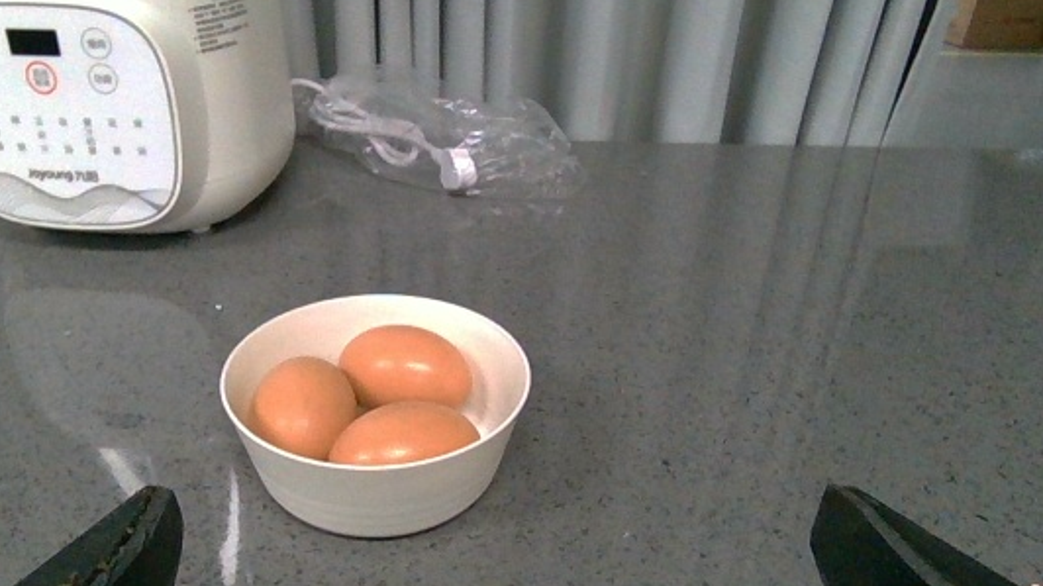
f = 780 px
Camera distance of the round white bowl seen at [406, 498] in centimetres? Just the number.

27.1

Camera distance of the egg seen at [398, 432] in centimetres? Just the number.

27.6

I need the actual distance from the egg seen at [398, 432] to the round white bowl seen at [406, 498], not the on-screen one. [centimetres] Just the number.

2.3

